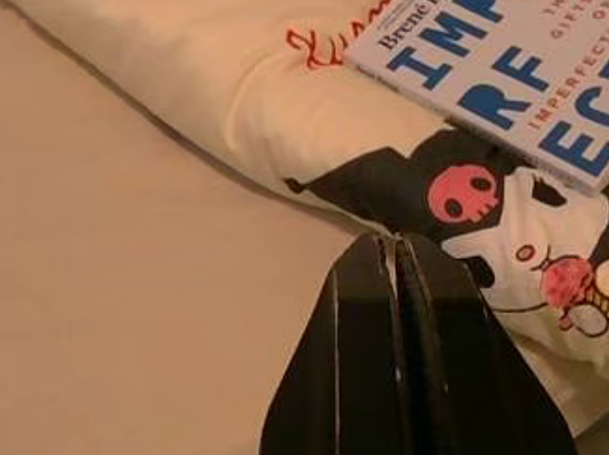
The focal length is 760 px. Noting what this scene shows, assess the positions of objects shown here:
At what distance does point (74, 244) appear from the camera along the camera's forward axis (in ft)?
1.505

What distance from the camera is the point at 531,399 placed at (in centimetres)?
7.8

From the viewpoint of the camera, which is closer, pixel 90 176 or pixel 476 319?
pixel 476 319

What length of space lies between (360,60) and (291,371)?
424 millimetres

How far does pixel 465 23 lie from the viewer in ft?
1.603

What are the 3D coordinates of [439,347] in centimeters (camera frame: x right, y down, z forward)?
(1.4, 1.2, 8.0)

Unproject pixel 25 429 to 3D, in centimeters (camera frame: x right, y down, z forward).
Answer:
(-13.7, 9.9, 39.4)

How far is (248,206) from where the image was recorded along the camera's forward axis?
0.487m

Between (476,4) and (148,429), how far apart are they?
327 millimetres

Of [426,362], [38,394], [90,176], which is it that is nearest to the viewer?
[426,362]

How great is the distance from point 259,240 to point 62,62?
7.90 inches

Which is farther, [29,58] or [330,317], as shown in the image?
[29,58]

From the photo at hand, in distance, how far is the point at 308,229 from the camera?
0.482 m

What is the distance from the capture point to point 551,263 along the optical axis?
0.400 meters

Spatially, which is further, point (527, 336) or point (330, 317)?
point (527, 336)

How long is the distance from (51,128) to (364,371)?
469 millimetres

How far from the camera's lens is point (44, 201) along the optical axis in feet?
1.555

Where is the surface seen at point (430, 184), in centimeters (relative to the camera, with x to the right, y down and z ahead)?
(6.9, -2.4, 41.9)

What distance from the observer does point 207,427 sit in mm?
405

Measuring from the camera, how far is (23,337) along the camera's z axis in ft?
1.382

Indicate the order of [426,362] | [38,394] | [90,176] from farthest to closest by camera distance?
[90,176]
[38,394]
[426,362]

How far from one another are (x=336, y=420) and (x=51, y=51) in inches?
20.64

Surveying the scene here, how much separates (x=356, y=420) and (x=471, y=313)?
0.065ft
